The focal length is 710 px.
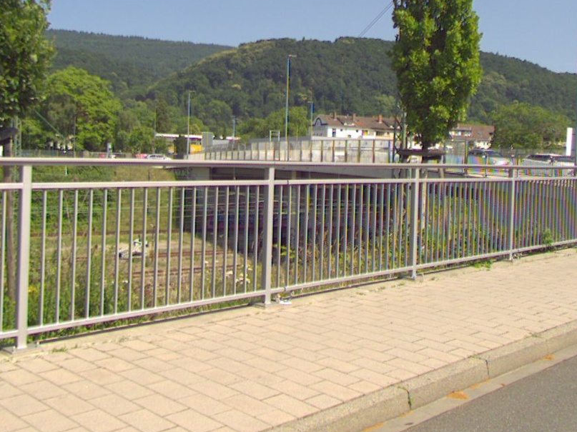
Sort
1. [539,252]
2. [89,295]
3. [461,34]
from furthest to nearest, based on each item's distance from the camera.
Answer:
[89,295], [539,252], [461,34]

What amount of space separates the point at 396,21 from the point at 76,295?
33.5 meters

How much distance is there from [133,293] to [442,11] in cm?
3516

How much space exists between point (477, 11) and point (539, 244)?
11.3 ft

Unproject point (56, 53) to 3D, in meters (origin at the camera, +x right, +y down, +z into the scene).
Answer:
(-2.13, -1.43, 6.27)

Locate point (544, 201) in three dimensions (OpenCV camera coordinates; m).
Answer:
(3.80, -0.22, 10.92)

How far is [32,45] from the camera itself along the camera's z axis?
581 centimetres

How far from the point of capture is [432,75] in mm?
10957

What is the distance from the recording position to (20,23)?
5685 millimetres

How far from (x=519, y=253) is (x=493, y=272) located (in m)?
2.42

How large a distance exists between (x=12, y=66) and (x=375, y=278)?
4944mm

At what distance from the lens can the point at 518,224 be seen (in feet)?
34.1

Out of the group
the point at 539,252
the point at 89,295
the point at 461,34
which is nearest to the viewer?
the point at 461,34

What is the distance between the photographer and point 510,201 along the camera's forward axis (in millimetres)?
10126

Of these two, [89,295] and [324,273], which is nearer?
[324,273]

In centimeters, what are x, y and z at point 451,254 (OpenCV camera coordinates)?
(227, 50, 1021)

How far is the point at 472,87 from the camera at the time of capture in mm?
10613

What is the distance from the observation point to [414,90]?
1095 cm

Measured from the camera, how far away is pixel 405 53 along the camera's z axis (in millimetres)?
11217

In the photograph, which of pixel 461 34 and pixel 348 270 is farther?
pixel 461 34

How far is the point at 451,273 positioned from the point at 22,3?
5670mm

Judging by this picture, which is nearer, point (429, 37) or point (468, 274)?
point (468, 274)

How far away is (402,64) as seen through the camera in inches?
427
